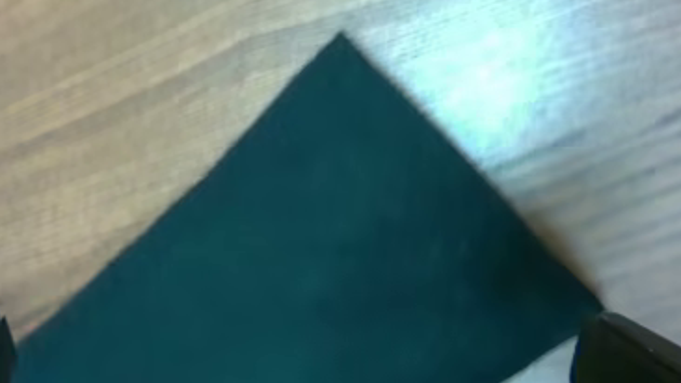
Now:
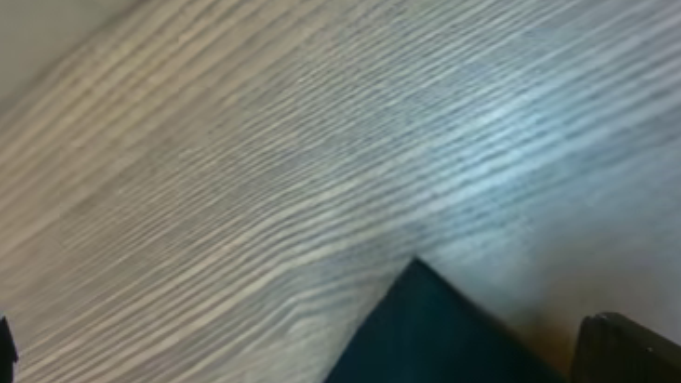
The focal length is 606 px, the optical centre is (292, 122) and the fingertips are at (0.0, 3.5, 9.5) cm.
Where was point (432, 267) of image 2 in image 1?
[352, 44]
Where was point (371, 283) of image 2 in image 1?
[308, 50]
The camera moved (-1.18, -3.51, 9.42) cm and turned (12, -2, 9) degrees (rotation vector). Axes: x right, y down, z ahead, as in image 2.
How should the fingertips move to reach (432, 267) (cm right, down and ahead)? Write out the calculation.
Same point in image 1: (352, 44)
Lens distortion: small
Without the rotation = (352, 44) rotated by (-12, 2, -9) degrees = (370, 161)
Disparity in y = 161 - 267 = -106 px
Pixels from centre = 161 - 122 = 39 px
Depth = (focal length * move down - pixels from centre * move ahead) / disparity = (606 * (-3.51) - 39 * 9.42) / (-106) = (-2127.06 - 367.38) / (-106) = -2494.44 / (-106) = 23.5 cm
Right of the camera = (x - centre x) * depth / focal length = (432 - 292) * 23.5 / 606 = 5.4 cm
Down from the camera = (y - centre y) * depth / focal length = (267 - 122) * 23.5 / 606 = 5.6 cm
From the fingertips = (right, down, depth) - fingertips = (5.4, 5.6, 23.5) - (0.0, 3.5, 9.5) = (5.4, 2.1, 14.0) cm
Would closing now pinch that exact spot? no
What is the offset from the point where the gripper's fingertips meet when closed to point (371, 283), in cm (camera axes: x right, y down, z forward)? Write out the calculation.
Same point in image 1: (308, 50)
Lens distortion: small
Without the rotation = (308, 50) rotated by (-12, 2, -9) degrees = (328, 174)
Disparity in y = 174 - 283 = -109 px
Pixels from centre = 174 - 122 = 52 px
Depth = (focal length * move down - pixels from centre * move ahead) / disparity = (606 * (-3.51) - 52 * 9.42) / (-109) = (-2127.06 - 489.84) / (-109) = -2616.9 / (-109) = 24.0 cm
Right of the camera = (x - centre x) * depth / focal length = (371 - 292) * 24.0 / 606 = 3.1 cm
Down from the camera = (y - centre y) * depth / focal length = (283 - 122) * 24.0 / 606 = 6.4 cm
From the fingertips = (right, down, depth) - fingertips = (3.1, 6.4, 24.0) - (0.0, 3.5, 9.5) = (3.1, 2.9, 14.5) cm
Would closing now pinch that exact spot? no
